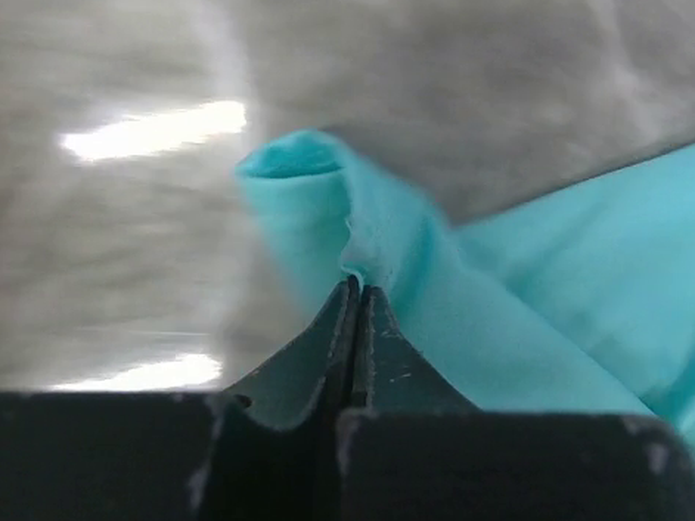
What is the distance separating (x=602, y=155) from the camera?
172mm

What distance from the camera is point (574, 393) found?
0.181 m

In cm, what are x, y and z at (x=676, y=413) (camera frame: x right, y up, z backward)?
(11.1, -5.2, -19.0)

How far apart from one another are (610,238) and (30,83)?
0.173 meters

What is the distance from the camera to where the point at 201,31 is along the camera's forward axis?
0.507 feet

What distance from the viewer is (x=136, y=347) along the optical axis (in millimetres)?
174

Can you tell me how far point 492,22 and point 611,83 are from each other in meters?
0.042

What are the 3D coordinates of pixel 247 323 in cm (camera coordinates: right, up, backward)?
(-3.0, -1.9, -17.5)

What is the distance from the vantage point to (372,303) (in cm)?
12.8

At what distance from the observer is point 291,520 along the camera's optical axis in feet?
0.196

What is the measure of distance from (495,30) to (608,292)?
9.0cm

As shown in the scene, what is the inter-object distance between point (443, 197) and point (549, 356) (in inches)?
2.41

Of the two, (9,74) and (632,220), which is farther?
(632,220)

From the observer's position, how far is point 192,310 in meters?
0.173

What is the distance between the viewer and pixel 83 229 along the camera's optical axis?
0.165m

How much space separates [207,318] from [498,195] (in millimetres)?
94

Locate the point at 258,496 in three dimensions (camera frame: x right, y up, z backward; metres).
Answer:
(-0.007, -0.020, -0.050)

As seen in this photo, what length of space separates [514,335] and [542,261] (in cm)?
2.5

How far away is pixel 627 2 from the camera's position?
0.162m
